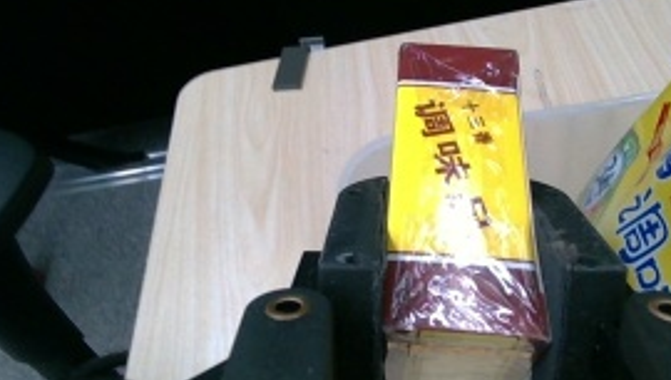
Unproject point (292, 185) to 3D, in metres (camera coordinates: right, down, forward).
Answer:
(-0.026, -0.003, 0.335)

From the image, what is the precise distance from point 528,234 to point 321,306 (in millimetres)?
33

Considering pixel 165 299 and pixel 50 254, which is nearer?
pixel 165 299

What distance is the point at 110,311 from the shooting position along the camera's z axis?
3.621 feet

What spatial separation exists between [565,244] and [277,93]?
330mm

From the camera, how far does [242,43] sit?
0.943m

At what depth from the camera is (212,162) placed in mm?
361

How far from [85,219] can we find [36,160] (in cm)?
100.5

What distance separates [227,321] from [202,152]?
0.414ft

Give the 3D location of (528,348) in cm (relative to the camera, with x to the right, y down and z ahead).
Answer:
(2.7, 2.2, 7.4)

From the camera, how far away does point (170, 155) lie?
1.225ft

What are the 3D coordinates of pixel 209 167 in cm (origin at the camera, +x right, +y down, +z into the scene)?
(-8.0, -1.5, 35.9)

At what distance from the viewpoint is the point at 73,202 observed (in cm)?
129.8

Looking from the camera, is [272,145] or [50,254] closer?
[272,145]

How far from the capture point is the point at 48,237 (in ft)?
4.121

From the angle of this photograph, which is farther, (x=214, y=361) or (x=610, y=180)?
(x=214, y=361)

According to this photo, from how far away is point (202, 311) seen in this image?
11.67 inches

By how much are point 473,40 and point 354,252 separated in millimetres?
335

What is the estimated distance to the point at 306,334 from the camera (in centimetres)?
6.5

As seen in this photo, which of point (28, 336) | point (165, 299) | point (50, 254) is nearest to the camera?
point (165, 299)

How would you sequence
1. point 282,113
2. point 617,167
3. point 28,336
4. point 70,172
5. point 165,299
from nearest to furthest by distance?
point 617,167
point 165,299
point 282,113
point 28,336
point 70,172

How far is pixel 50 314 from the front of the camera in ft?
1.551

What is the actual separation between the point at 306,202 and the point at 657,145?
0.206m
